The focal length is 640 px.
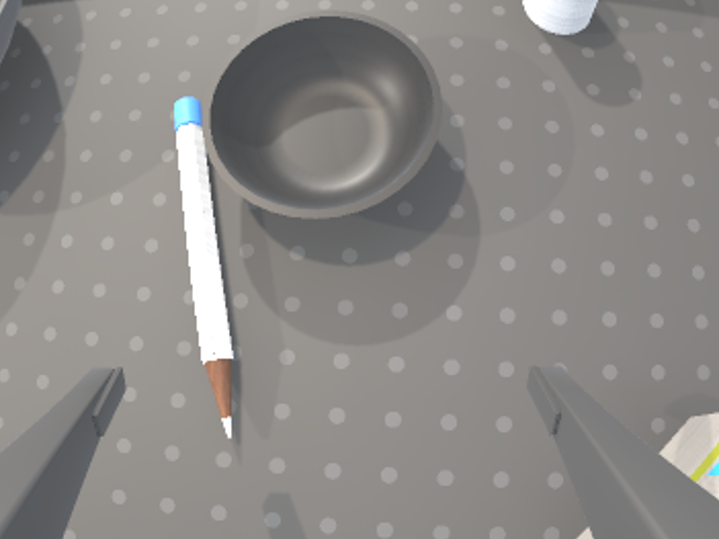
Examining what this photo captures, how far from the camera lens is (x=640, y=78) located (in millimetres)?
237

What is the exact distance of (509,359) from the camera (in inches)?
8.27

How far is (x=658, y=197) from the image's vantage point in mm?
223

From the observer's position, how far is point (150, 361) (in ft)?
0.71

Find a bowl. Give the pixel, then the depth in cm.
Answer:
(322, 113), 23.5 cm

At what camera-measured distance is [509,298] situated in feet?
0.71

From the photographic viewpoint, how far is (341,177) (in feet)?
0.75

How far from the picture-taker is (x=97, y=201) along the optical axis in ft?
0.77

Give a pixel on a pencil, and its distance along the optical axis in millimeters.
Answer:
(203,255), 215 millimeters
